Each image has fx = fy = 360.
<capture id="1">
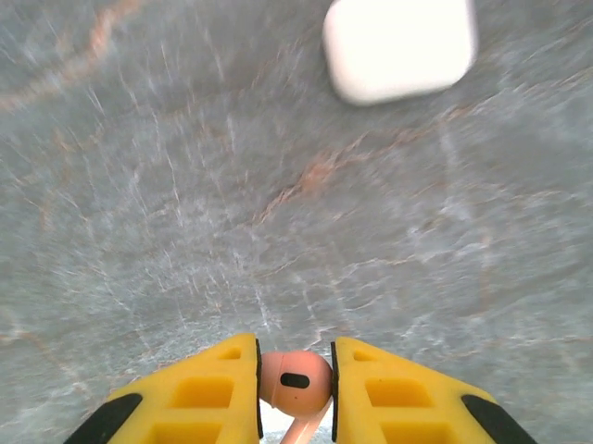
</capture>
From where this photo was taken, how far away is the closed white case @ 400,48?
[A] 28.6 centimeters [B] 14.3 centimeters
B

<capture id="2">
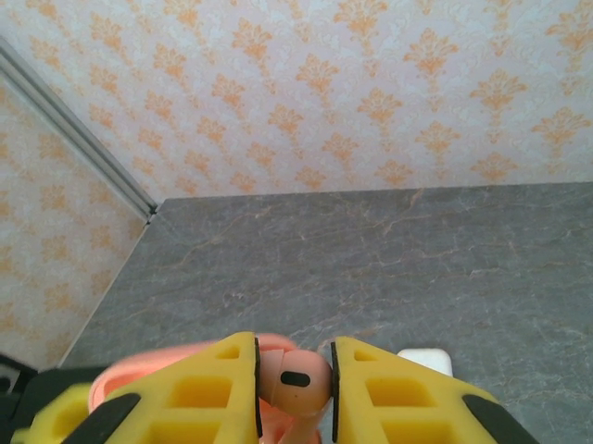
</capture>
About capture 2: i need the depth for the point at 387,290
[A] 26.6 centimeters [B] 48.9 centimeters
B

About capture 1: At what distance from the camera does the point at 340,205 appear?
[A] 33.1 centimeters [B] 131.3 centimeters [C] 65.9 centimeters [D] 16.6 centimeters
D

